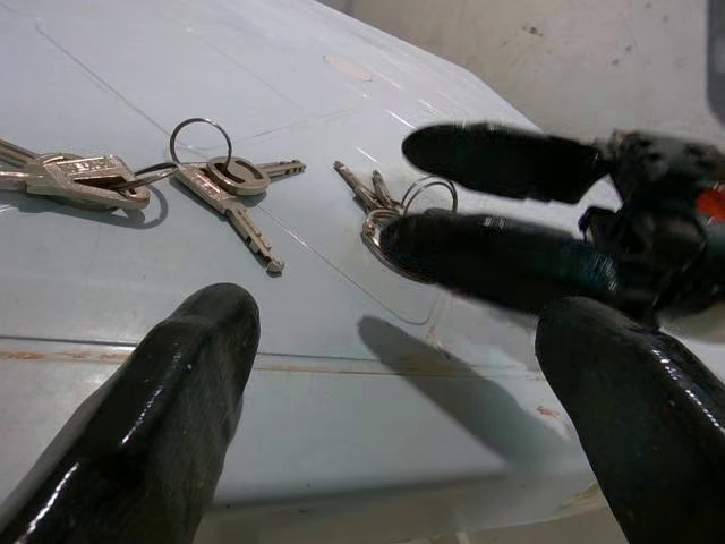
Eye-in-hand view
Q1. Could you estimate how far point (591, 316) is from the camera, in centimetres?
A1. It's 8.6 cm away.

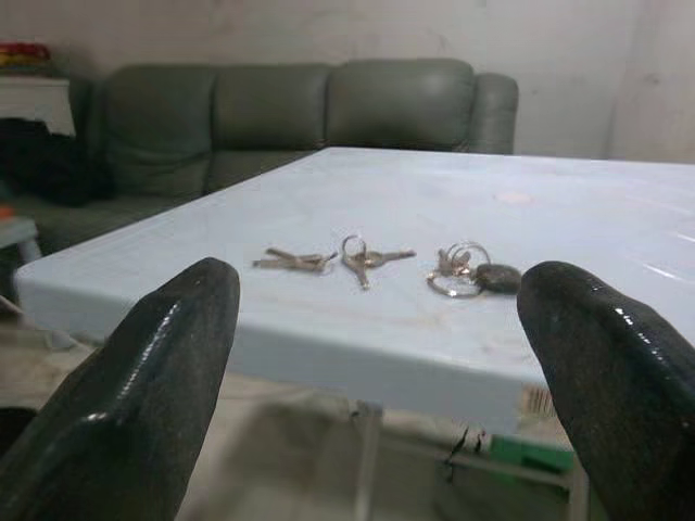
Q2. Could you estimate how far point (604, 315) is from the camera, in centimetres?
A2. It's 7.4 cm away.

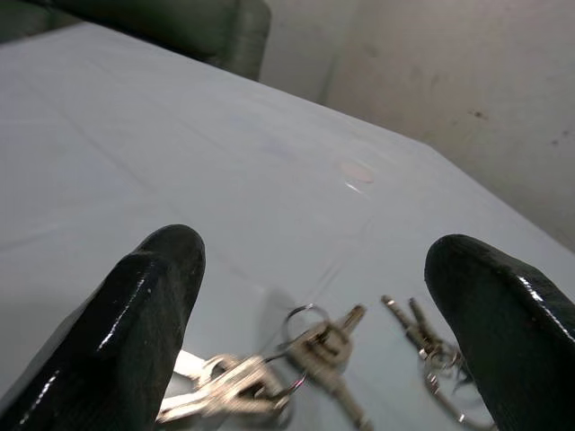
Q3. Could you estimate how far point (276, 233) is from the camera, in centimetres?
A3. It's 24.7 cm away.

